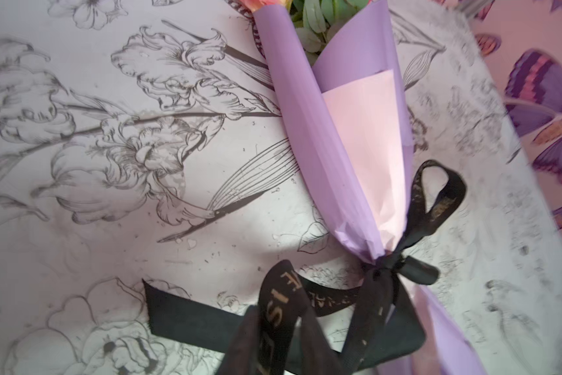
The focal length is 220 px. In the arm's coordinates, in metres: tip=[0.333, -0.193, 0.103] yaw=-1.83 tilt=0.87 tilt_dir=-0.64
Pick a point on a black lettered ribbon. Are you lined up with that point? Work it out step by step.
Black lettered ribbon: pixel (384, 266)
Spot straight below the gripper: (276, 320)
Error right in the picture ≈ 0.119 m
Error up in the picture ≈ 0.022 m
Picture right, in the arm's axes = (cos(yaw), sin(yaw)) = (cos(-1.83), sin(-1.83)) = (-0.256, -0.967)
Picture up, in the arm's axes = (-sin(yaw), cos(yaw)) = (0.967, -0.256)
Move = error right · picture right + error up · picture up = 0.119 · (-0.256, -0.967) + 0.022 · (0.967, -0.256) = (-0.009, -0.121) m
Goal = tip + move = (0.333, -0.193) + (-0.009, -0.121) = (0.324, -0.314) m
Length of the move = √((-0.009)² + (-0.121)²) = 0.121 m
Lined up (within 0.02 m)? 0.121 ≥ 0.02, so no
